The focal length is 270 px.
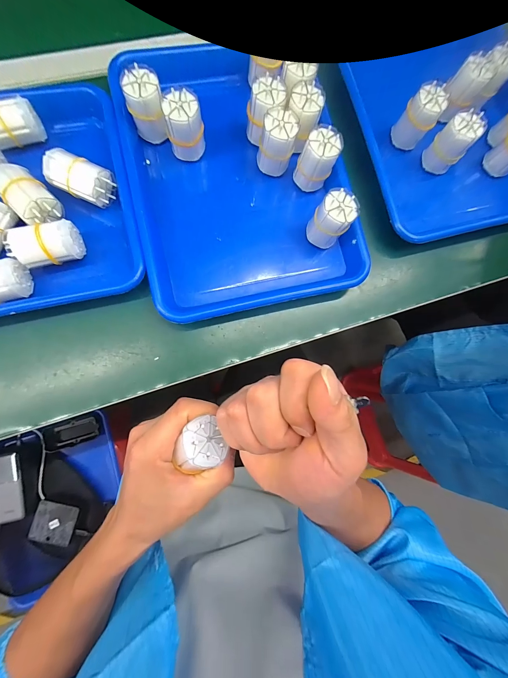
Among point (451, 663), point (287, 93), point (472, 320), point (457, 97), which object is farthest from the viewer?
point (472, 320)

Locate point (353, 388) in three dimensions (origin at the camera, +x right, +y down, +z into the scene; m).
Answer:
(0.394, 0.195, 1.059)

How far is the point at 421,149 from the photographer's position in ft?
1.174

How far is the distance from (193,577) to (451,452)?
0.575 metres

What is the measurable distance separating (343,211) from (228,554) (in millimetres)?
407

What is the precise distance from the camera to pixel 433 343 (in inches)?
22.47

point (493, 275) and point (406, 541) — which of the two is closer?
point (406, 541)

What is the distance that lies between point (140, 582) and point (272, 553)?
0.146 m

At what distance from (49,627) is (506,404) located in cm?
67.4

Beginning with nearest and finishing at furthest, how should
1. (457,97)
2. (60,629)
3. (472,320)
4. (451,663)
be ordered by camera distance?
(451,663)
(60,629)
(457,97)
(472,320)

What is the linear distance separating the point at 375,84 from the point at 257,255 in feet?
1.152

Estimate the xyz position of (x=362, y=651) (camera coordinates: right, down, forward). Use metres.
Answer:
(0.074, 0.212, 0.182)

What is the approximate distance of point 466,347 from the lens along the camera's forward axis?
20.76 inches

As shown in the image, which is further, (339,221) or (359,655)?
(339,221)

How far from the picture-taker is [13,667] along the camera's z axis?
0.763 ft

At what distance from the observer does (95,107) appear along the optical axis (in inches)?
12.31

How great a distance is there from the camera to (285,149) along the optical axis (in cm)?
29.7

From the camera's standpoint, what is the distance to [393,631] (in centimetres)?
18.7

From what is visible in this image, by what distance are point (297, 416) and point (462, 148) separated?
38.3 cm

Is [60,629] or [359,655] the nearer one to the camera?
[359,655]

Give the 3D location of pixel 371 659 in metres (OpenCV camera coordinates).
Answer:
(0.078, 0.212, 0.178)

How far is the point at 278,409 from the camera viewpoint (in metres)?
0.156

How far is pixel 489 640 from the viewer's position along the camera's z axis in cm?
18.3
